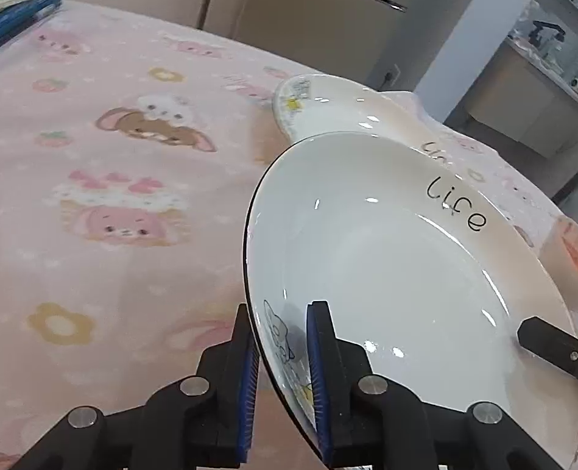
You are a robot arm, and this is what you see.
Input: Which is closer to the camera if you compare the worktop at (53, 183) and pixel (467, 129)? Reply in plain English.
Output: Between the worktop at (53, 183) and pixel (467, 129), the one closer to the camera is the worktop at (53, 183).
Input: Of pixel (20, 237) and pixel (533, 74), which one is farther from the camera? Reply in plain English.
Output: As for pixel (533, 74) and pixel (20, 237), the farther away is pixel (533, 74).
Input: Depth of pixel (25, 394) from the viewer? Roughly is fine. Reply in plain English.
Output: In camera coordinates, pixel (25, 394) has a depth of 0.14 metres.
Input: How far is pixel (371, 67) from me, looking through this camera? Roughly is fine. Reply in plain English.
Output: Pixel (371, 67) appears at a camera distance of 1.24 metres.
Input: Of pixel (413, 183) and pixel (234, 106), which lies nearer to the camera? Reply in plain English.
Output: Comparing how far pixel (413, 183) and pixel (234, 106) are from the camera, the nearer is pixel (413, 183).
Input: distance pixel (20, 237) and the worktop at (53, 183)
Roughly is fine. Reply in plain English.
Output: The segment joining pixel (20, 237) and the worktop at (53, 183) has a length of 0.05 metres.
